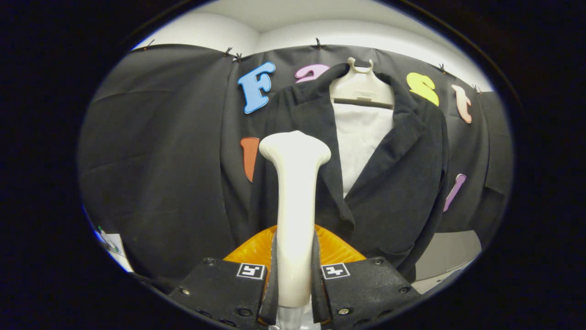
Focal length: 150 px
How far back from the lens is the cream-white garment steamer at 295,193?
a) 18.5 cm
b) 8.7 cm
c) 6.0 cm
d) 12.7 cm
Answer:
d
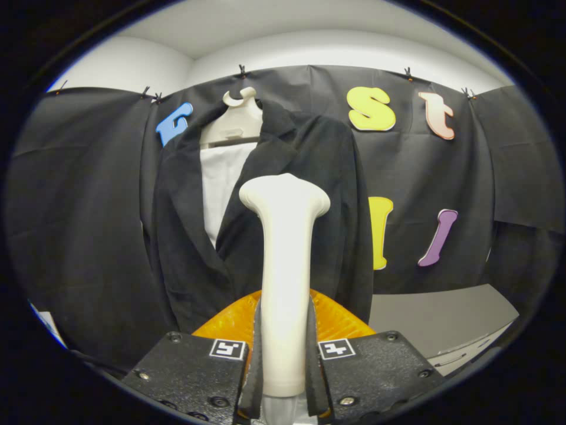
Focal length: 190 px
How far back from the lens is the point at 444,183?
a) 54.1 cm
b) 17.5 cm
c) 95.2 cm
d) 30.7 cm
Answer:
a
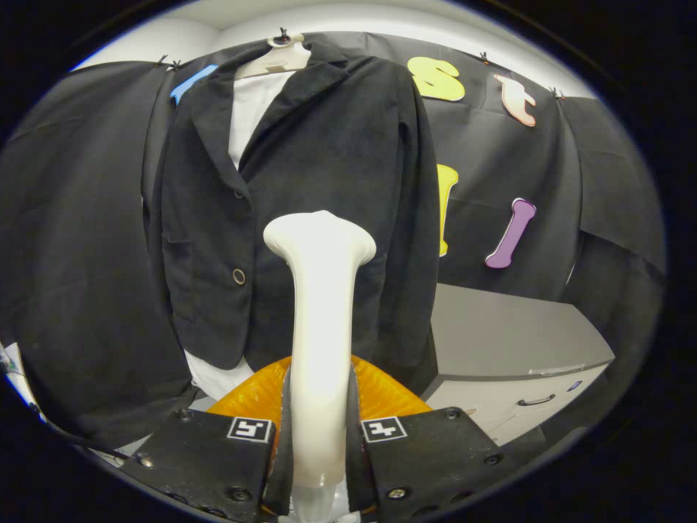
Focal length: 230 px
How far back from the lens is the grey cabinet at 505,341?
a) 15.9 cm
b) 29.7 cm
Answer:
b
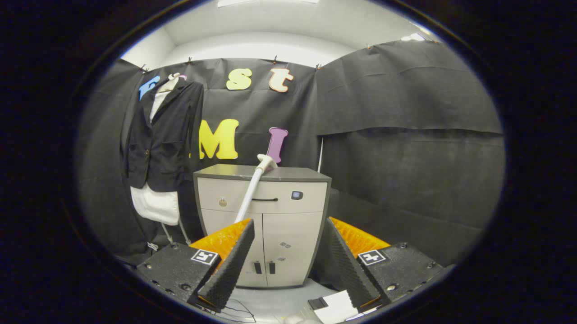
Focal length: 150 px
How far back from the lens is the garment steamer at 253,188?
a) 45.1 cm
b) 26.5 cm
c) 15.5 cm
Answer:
a
